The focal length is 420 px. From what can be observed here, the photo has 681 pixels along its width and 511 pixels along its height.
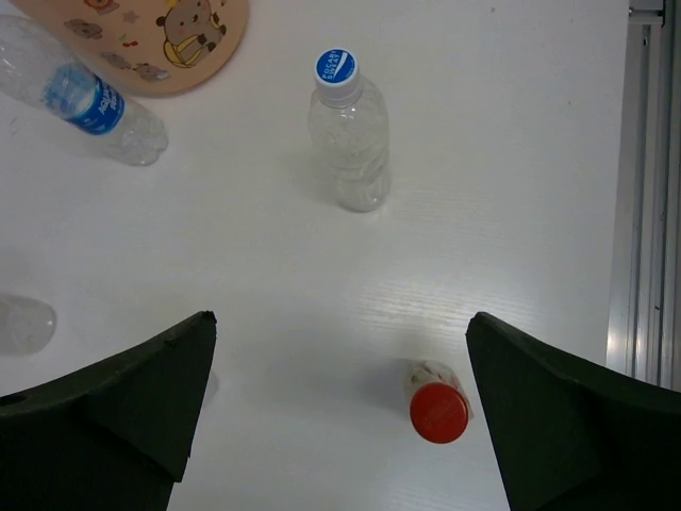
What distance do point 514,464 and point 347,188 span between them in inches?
12.41

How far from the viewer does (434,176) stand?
0.456 meters

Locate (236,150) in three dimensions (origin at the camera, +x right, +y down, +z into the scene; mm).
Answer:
(-133, -131, 496)

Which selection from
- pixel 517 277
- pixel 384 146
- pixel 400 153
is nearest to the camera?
pixel 384 146

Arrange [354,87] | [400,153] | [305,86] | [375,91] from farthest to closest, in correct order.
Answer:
[305,86]
[400,153]
[375,91]
[354,87]

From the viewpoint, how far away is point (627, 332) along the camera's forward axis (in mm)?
411

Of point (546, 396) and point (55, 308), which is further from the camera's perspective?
point (55, 308)

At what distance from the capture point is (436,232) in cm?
44.6

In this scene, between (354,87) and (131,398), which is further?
(354,87)

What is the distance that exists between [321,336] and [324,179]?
0.175m

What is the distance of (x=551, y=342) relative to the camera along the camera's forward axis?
412 millimetres

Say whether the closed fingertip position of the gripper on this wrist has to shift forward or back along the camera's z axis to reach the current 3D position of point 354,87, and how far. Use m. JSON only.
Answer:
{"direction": "forward", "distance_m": 0.120}

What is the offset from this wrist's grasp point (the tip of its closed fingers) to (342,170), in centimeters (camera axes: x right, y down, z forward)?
(-0.2, -9.7, 20.1)

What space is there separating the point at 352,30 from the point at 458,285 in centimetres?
32.7

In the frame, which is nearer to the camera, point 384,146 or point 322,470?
point 384,146

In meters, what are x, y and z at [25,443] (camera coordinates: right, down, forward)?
(-0.047, 0.026, 0.060)

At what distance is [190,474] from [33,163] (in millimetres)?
440

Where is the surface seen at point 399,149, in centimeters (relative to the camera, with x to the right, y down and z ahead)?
(5.7, -12.4, 46.6)

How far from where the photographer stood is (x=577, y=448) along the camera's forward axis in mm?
81

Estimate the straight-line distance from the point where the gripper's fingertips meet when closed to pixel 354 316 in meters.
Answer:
0.299

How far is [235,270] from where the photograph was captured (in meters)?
0.474

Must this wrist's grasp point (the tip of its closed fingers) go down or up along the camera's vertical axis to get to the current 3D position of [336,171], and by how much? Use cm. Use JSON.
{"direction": "up", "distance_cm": 9.7}

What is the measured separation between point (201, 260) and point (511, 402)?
1.408 feet

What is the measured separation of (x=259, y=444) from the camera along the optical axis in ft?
1.446

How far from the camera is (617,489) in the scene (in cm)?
7.0

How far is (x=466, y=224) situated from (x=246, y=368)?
0.283m

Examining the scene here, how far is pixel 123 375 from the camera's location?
0.291ft
